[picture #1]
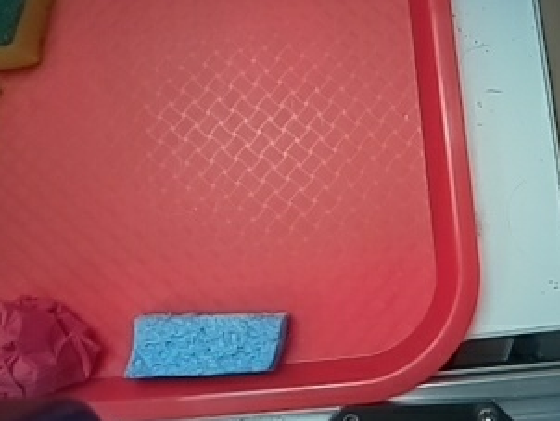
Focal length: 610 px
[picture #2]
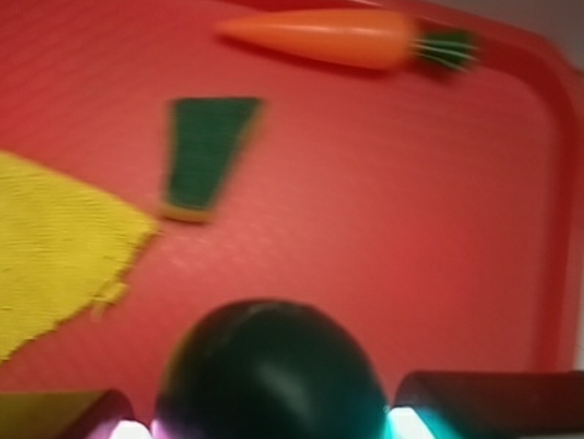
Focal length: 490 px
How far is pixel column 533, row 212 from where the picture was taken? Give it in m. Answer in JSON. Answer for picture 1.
{"estimate_m": 0.301}

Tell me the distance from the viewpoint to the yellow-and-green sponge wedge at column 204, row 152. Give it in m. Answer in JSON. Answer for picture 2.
{"estimate_m": 0.230}

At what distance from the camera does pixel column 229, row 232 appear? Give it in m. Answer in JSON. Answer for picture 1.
{"estimate_m": 0.315}

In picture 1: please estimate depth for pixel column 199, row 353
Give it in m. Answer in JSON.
{"estimate_m": 0.297}

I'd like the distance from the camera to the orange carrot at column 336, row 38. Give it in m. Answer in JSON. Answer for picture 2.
{"estimate_m": 0.238}

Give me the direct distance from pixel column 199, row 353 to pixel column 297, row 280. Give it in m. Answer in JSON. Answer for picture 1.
{"estimate_m": 0.059}

